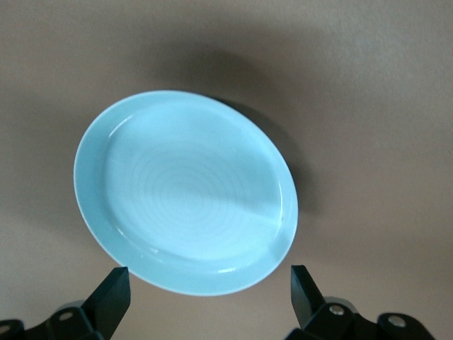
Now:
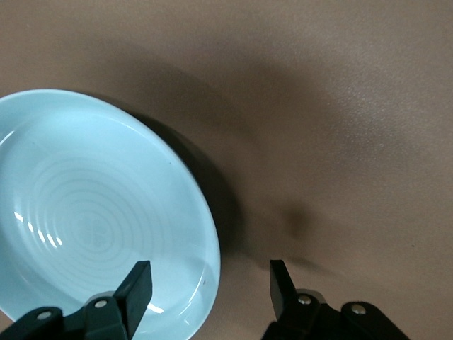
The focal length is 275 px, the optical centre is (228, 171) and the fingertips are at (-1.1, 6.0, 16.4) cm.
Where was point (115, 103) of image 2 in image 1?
[189, 90]
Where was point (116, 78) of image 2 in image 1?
[184, 71]
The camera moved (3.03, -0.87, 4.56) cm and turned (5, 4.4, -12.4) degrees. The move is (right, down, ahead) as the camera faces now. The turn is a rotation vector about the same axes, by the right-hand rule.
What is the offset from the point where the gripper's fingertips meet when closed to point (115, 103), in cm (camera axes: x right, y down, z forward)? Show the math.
Same point in image 1: (189, 90)
Lens distortion: small
Corrected for the turn = (189, 90) rotated by (-5, -4.4, 12.4) degrees = (184, 106)
Disparity in x = 184 − 115 = 69 px
Pixels from centre = 184 − 228 = -44 px
Depth = (focal length × move right − pixels from centre × move ahead) / disparity = (275 × 3.03 − (-44) × 4.56) / 69 = (833.25 − (-200.64)) / 69 = 1033.89 / 69 = 15.0 cm
Right of the camera = (x − centre x) × depth / focal length = (115 − 228) × 15.0 / 275 = -6.2 cm
Down from the camera = (y − centre y) × depth / focal length = (103 − 171) × 15.0 / 275 = -3.7 cm
From the fingertips = (right, down, depth) − fingertips = (-6.2, -3.7, 15.0) − (-1.1, 6.0, 16.4) = (-5.1, -9.7, -1.4) cm
Would closing now pinch that exact spot? no
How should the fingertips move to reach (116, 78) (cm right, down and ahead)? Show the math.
Same point in image 1: (184, 71)
Lens distortion: small
Corrected for the turn = (184, 71) rotated by (-5, -4.4, 12.4) degrees = (184, 87)
Disparity in x = 184 − 116 = 68 px
Pixels from centre = 184 − 228 = -44 px
Depth = (focal length × move right − pixels from centre × move ahead) / disparity = (275 × 3.03 − (-44) × 4.56) / 68 = (833.25 − (-200.64)) / 68 = 1033.89 / 68 = 15.2 cm
Right of the camera = (x − centre x) × depth / focal length = (116 − 228) × 15.2 / 275 = -6.2 cm
Down from the camera = (y − centre y) × depth / focal length = (78 − 171) × 15.2 / 275 = -5.1 cm
From the fingertips = (right, down, depth) − fingertips = (-6.2, -5.1, 15.2) − (-1.1, 6.0, 16.4) = (-5.1, -11.1, -1.2) cm
Would closing now pinch that exact spot? no
